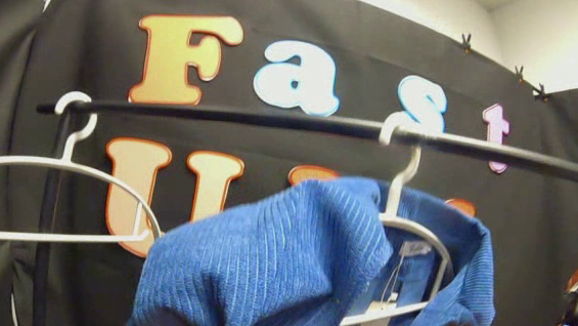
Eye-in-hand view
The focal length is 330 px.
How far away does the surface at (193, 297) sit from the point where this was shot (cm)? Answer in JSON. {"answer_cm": 10.9}
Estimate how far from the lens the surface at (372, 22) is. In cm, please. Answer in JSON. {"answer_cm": 94.4}
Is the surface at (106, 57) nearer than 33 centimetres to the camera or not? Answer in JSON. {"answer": false}
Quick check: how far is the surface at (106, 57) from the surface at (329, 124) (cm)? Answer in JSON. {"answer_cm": 67.8}
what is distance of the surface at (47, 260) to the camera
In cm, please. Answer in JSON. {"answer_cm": 26.9}
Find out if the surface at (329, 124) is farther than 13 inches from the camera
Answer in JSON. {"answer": false}
